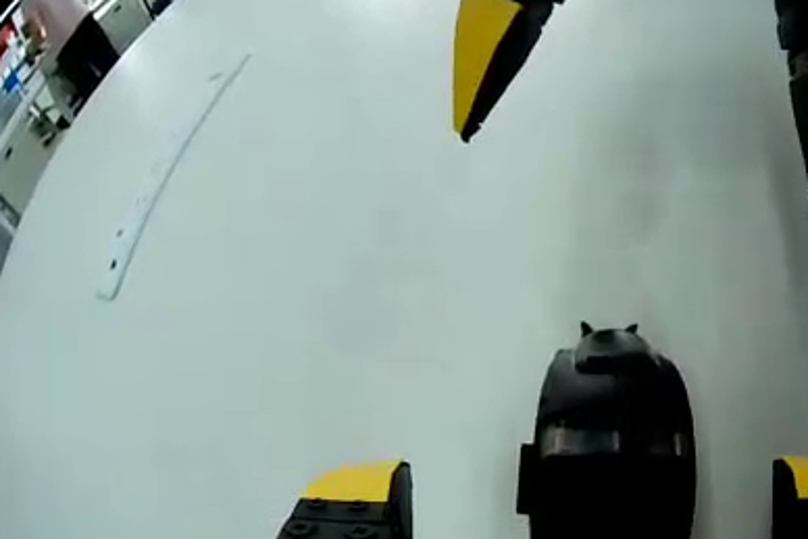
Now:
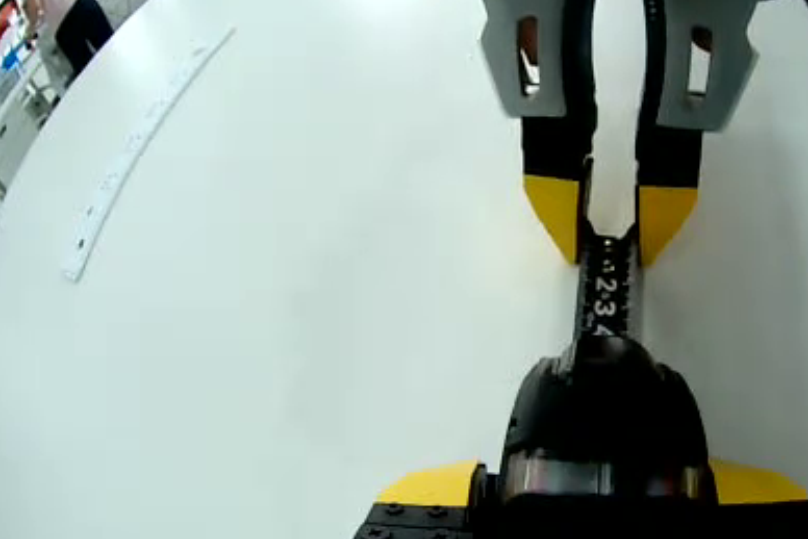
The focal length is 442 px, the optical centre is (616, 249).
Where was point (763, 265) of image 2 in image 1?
[746, 271]
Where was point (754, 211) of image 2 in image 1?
[739, 221]
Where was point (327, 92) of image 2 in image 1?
[343, 119]
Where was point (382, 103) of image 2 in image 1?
[395, 129]
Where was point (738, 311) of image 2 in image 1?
[723, 313]
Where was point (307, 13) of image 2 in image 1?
[314, 38]
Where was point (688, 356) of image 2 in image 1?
[679, 354]
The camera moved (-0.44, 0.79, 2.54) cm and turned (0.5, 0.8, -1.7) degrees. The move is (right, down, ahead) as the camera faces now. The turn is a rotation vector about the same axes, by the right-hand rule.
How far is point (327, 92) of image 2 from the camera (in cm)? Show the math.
Match in image 1: (343, 119)
Lens distortion: too large to triangulate
Estimated depth ~ 23.4 cm
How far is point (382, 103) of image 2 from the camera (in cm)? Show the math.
Match in image 1: (395, 129)
Lens distortion: too large to triangulate
Estimated depth ~ 23.0 cm
